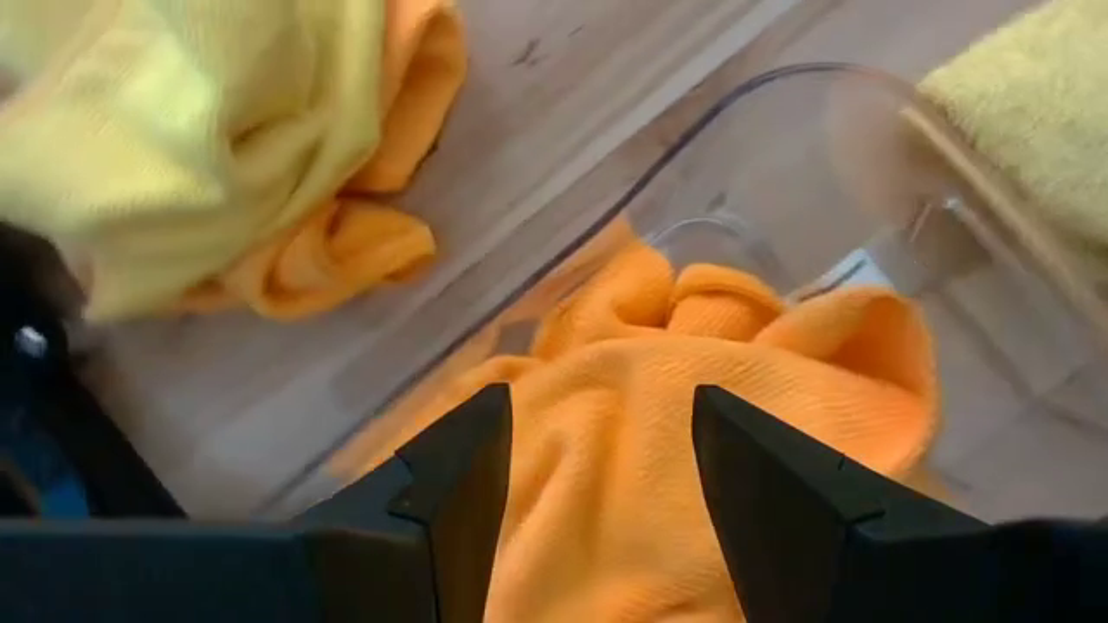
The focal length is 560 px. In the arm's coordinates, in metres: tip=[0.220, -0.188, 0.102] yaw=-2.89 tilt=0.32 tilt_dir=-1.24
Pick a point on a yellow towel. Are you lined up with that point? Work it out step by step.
Yellow towel: at (1022, 92)
Where the gripper would land: (598, 376)
Gap right in the picture ≈ 0.134 m
Gap up in the picture ≈ 0.087 m
Picture right, in the arm's axes = (cos(yaw), sin(yaw)) = (cos(-2.89), sin(-2.89)) = (-0.969, -0.249)
Picture up, in the arm's axes = (-sin(yaw), cos(yaw)) = (0.249, -0.969)
Move = gap right * picture right + gap up * picture up = 0.134 * (-0.969, -0.249) + 0.087 * (0.249, -0.969) = (-0.108, -0.118) m
Goal = tip + move = (0.220, -0.188) + (-0.108, -0.118) = (0.112, -0.306) m
Length of the move = sqrt((-0.108)^2 + (-0.118)^2) = 0.160 m
Lined up (within 0.02 m)? 0.160 >= 0.02, so no
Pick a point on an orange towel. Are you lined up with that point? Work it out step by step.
Orange towel: at (359, 243)
Where the gripper would land: (598, 376)
Gap right in the picture ≈ -0.085 m
Gap up in the picture ≈ 0.044 m
Picture right, in the arm's axes = (cos(yaw), sin(yaw)) = (cos(-2.89), sin(-2.89)) = (-0.969, -0.249)
Picture up, in the arm's axes = (-sin(yaw), cos(yaw)) = (0.249, -0.969)
Move = gap right * picture right + gap up * picture up = -0.085 * (-0.969, -0.249) + 0.044 * (0.249, -0.969) = (0.093, -0.021) m
Goal = tip + move = (0.220, -0.188) + (0.093, -0.021) = (0.313, -0.209) m
Length of the move = sqrt(0.093^2 + (-0.021)^2) = 0.095 m
Lined up (within 0.02 m)? 0.095 >= 0.02, so no
